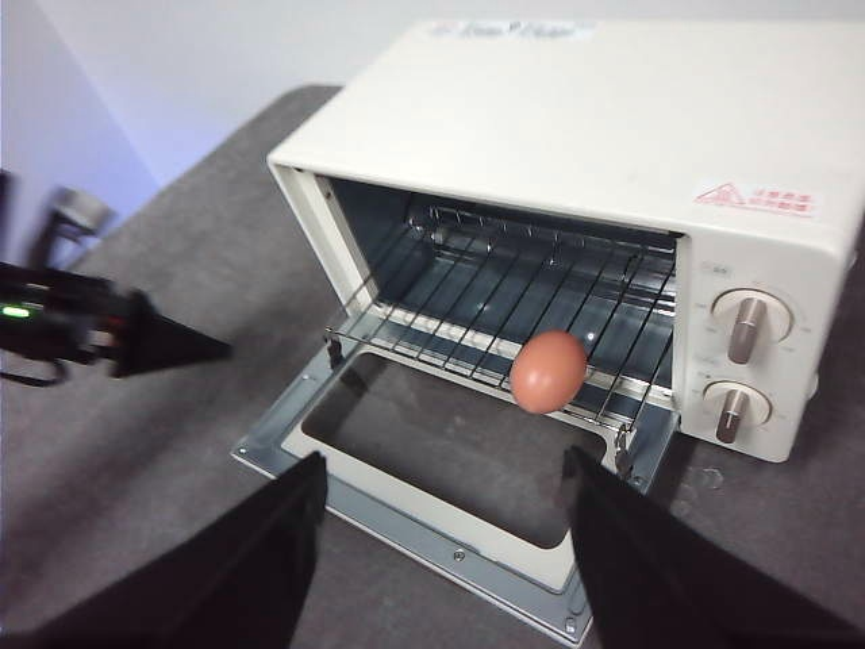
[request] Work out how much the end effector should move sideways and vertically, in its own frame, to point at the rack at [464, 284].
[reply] Right by 1.9 centimetres, down by 9.6 centimetres.
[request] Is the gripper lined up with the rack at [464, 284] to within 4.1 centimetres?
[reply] No.
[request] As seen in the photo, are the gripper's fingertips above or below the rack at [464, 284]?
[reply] Below.
